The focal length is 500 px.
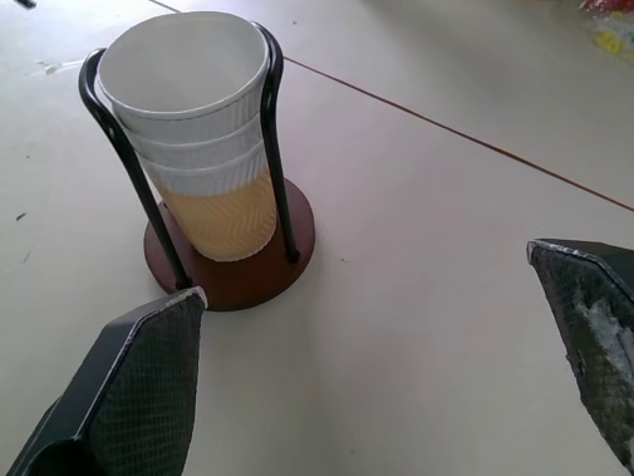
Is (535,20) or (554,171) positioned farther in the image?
(535,20)

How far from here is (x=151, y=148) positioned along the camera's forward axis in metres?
0.20

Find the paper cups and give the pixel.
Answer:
(190, 96)

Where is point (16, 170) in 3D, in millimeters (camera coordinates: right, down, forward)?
(-201, -45, 330)

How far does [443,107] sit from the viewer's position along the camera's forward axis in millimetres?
369

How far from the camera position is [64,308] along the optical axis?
266 millimetres

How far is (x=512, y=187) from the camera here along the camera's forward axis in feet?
1.07

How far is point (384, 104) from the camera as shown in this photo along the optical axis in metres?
0.37

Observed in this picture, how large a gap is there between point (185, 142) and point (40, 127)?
225 mm

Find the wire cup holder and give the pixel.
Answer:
[274, 250]

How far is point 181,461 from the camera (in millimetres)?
79

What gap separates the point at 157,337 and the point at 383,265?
214 mm

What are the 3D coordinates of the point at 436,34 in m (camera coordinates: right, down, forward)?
(0.100, -0.170, 0.419)

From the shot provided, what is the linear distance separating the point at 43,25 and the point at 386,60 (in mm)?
300

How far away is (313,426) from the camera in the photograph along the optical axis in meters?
0.23

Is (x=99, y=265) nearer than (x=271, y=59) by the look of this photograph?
No

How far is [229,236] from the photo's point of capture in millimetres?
259

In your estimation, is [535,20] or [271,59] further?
[535,20]
